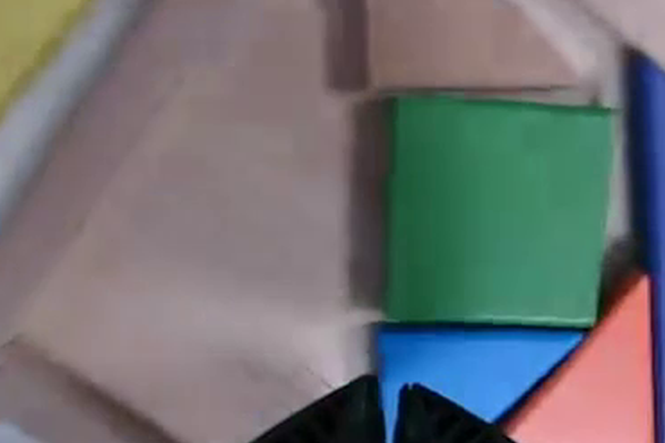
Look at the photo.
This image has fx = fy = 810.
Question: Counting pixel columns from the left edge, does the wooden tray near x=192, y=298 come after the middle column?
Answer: no

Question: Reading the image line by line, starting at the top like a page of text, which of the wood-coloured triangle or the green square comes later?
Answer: the green square

